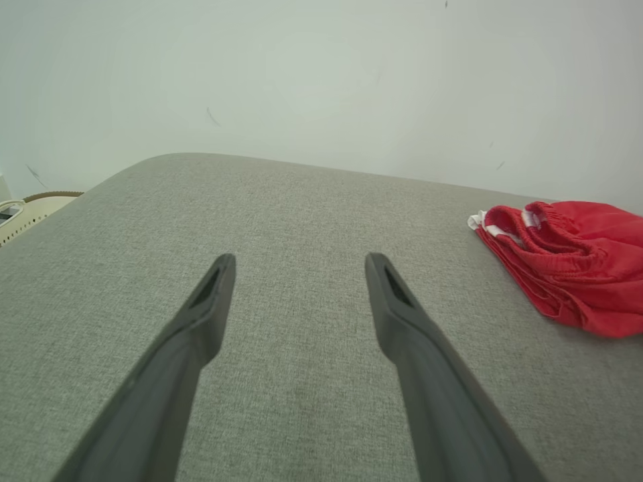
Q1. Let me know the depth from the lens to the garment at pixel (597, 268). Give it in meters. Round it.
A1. 0.25 m.

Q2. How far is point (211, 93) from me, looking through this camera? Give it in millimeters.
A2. 582 mm.

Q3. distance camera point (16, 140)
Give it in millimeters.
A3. 644 mm.

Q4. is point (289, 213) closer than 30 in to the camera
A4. Yep.

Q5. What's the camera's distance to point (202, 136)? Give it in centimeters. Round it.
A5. 62 cm.

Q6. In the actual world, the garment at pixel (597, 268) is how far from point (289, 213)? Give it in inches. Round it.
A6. 10 in.

